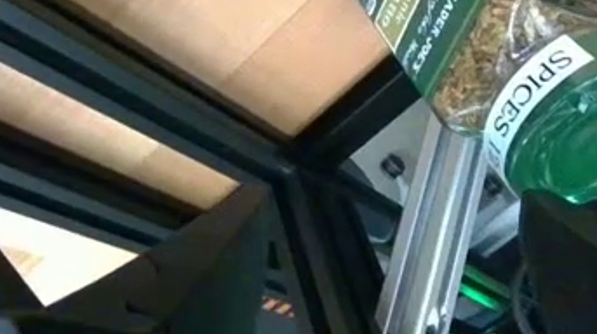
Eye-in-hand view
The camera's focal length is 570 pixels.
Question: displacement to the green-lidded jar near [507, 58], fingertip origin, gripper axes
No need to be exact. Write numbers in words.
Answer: thirty millimetres to the right / twenty-four millimetres up / twenty-seven millimetres forward

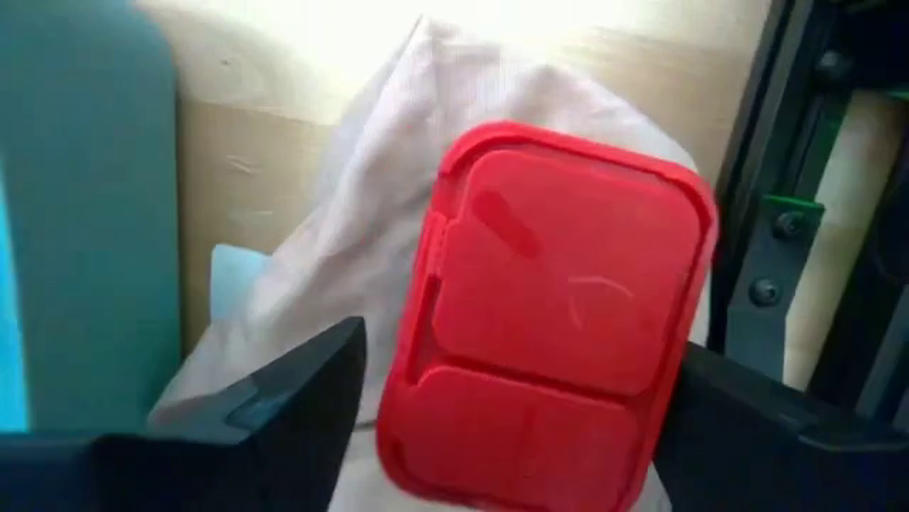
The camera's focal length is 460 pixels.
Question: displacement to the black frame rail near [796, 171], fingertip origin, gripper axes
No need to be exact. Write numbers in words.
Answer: ninety-three millimetres to the right / thirty-two millimetres up / forty-four millimetres forward

